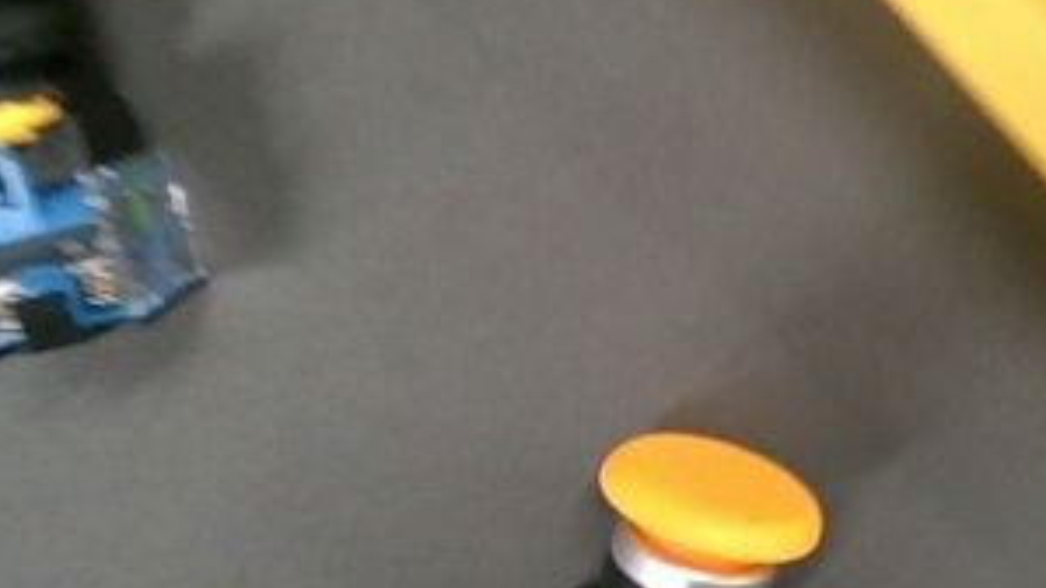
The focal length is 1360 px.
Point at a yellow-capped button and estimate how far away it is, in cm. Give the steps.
Pixel: (711, 502)
Edge pixels: (601, 481), (820, 525)
Size in pixels = √((820 − 601)² + (525 − 481)²) = 223 px
Actual size ≈ 3.8 cm
Distance from the camera = focal length × actual size ÷ size in pixels = 1360 × 3.8 ÷ 223 = 23.2 cm
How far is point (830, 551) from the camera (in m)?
0.26
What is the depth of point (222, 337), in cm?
24.2
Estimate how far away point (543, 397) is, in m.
0.25
